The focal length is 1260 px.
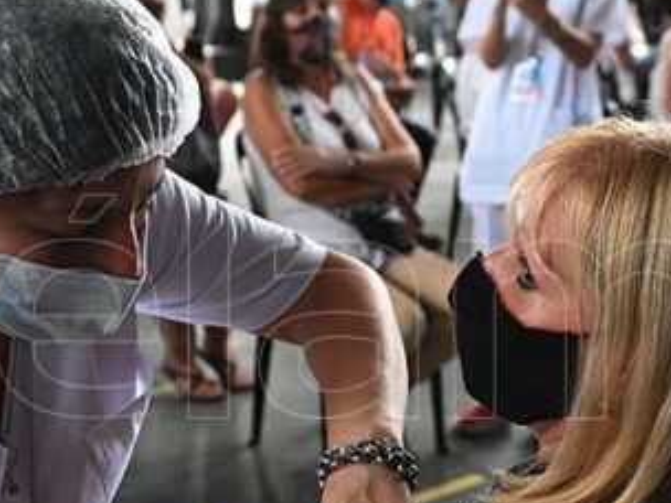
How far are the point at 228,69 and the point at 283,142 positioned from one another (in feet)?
8.19

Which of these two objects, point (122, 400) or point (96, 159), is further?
point (122, 400)

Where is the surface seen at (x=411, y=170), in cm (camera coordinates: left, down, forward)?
(-22, -23, 361)

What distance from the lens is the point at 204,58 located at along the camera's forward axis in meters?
3.80

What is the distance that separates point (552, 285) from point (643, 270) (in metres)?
0.11

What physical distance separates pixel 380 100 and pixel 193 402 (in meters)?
1.08

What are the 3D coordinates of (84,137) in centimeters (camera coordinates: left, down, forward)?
(19, -8, 94)

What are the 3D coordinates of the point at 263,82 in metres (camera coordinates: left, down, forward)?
(0.20, -0.47, 3.53)

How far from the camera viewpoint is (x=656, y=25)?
10931mm

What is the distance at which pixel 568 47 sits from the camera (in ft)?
11.9

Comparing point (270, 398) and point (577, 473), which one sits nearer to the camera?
point (577, 473)

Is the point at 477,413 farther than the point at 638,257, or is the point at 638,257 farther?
the point at 477,413

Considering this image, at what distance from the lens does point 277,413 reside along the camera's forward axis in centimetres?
376

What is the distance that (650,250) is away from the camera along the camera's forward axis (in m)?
0.94

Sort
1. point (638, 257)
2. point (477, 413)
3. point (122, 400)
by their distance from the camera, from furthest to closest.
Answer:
point (477, 413) → point (122, 400) → point (638, 257)

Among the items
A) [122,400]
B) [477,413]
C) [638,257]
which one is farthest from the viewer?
[477,413]

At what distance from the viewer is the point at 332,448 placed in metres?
1.25

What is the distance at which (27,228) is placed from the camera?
989mm

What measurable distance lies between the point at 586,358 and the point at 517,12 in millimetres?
2793

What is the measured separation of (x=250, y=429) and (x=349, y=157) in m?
0.83

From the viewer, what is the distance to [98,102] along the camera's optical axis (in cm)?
94

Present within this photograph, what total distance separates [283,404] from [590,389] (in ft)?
9.56

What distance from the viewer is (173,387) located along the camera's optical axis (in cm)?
394
